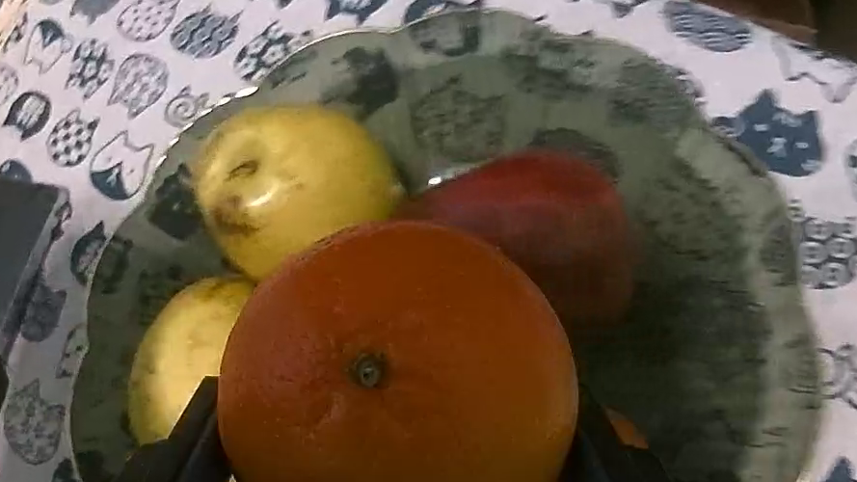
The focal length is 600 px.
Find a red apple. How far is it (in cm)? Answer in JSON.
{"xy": [549, 207], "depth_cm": 15.4}
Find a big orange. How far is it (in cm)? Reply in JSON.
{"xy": [398, 386], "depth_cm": 8.8}
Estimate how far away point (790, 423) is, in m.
0.155
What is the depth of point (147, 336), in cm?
18.3
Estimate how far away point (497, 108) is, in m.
0.241
